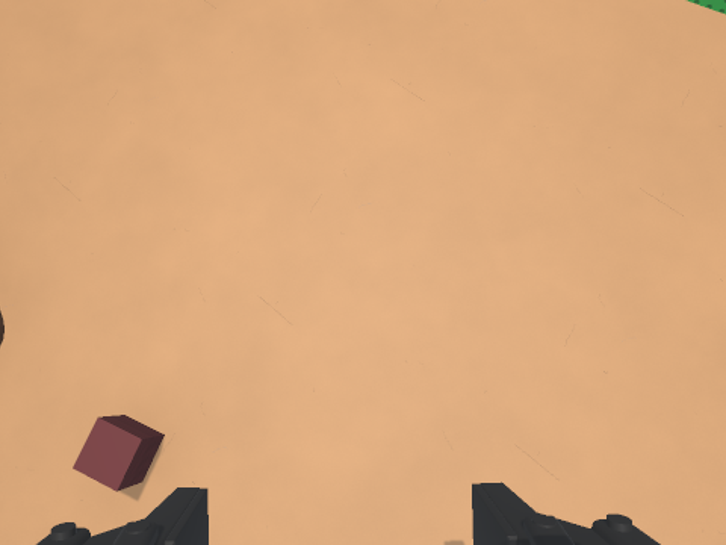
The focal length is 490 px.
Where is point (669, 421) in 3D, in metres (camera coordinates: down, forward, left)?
(0.073, 0.247, -0.149)

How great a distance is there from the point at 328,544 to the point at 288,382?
0.081 metres

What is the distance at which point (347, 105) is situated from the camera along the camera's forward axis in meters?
0.296

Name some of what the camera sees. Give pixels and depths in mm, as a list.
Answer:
- block (118, 451): 227 mm

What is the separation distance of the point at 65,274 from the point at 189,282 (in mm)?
77

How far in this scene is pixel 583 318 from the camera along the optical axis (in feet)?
0.854

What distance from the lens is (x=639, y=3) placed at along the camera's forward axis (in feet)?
0.997

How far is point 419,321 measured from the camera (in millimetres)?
263

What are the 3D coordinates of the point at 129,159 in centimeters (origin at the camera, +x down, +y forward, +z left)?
(-7.0, 29.3, 14.5)

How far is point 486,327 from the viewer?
0.261 meters

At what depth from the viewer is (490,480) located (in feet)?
0.798

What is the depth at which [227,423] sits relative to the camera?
0.254 metres

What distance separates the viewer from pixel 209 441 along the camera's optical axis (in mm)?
252

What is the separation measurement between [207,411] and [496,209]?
0.193 m

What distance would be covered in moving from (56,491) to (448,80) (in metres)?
0.319
